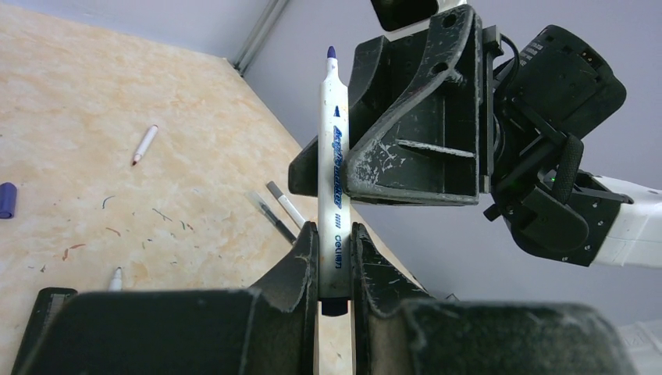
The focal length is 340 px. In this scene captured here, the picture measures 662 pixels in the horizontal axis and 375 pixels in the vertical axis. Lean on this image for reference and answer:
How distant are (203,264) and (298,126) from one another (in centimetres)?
50.1

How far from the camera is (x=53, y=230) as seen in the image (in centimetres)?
29.1

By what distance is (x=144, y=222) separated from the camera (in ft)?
1.161

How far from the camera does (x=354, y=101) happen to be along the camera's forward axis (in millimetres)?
177

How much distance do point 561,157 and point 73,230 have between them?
40.4cm

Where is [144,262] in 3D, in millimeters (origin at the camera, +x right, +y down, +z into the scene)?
(-186, 73, 324)

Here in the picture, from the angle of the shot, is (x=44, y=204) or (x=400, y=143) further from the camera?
(x=44, y=204)

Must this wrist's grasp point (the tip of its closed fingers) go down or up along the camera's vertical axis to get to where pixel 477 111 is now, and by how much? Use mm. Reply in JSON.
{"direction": "up", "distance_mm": 57}

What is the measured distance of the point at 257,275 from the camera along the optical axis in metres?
0.403

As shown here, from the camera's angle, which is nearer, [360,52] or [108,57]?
[360,52]

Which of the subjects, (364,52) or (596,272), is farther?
(596,272)

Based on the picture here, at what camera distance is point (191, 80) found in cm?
61.4

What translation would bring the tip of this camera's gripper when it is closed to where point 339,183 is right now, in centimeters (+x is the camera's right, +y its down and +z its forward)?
(0.1, -2.1, -1.8)

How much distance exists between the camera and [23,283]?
253mm

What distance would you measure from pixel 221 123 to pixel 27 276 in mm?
370

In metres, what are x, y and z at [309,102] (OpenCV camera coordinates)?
(-0.063, -0.197, 0.785)

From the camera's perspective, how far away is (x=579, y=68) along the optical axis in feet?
0.684

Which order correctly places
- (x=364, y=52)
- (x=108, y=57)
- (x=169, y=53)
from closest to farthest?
(x=364, y=52), (x=108, y=57), (x=169, y=53)

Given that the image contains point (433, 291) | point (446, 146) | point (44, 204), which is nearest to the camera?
point (446, 146)

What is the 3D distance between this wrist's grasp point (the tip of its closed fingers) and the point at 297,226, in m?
0.379

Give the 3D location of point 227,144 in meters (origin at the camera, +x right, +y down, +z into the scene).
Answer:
(-0.178, -0.070, 0.551)

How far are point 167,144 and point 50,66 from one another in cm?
16.4

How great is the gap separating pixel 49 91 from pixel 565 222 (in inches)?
21.07

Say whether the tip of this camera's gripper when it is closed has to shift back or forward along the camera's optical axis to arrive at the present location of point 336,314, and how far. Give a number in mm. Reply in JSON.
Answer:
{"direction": "back", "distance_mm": 31}

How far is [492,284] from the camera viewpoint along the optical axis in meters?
0.655

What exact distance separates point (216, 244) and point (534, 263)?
0.554 metres

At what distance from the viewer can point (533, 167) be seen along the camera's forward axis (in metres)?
0.240
